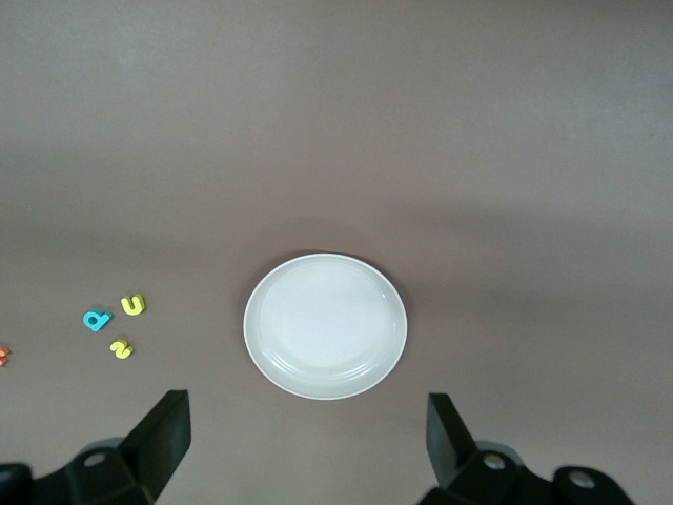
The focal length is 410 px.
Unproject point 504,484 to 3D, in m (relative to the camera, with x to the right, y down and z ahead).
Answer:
(0.039, 0.055, 0.096)

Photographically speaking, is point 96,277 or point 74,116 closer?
point 74,116

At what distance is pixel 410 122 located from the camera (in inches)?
17.47

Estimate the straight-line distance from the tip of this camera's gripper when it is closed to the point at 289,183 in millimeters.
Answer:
335

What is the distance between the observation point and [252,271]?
497mm

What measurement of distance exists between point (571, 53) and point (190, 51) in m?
0.399

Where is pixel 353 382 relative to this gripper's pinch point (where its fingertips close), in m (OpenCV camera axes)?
(0.030, 0.106, 0.363)

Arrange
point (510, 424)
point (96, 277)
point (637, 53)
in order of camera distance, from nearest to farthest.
point (637, 53), point (96, 277), point (510, 424)

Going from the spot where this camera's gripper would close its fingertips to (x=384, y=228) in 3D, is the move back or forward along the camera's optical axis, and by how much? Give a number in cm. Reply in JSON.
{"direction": "forward", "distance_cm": 31.6}

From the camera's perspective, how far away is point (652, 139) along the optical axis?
44.7 cm

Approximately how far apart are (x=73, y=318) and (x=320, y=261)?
33.0 centimetres

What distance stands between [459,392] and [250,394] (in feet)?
0.923

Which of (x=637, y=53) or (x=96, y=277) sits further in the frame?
(x=96, y=277)

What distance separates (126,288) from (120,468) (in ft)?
1.484

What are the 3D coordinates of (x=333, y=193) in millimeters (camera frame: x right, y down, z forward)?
(-6, -70, 468)

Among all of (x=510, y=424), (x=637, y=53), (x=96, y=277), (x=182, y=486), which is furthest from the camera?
(x=182, y=486)

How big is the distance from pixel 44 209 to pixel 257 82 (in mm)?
295

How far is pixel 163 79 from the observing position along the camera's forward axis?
432 mm

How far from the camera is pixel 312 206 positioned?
47.2cm

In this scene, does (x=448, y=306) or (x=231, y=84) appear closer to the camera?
(x=231, y=84)

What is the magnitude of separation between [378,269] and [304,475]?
334 mm

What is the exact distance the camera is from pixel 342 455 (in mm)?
580

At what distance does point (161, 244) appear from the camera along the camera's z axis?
48.8 centimetres

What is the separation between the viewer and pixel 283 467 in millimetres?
588

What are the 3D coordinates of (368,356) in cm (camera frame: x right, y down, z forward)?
(3.8, 13.1, 52.3)

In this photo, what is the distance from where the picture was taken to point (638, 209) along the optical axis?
1.543 feet

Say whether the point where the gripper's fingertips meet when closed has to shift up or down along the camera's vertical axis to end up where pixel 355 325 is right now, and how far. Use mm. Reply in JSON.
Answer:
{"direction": "down", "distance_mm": 30}
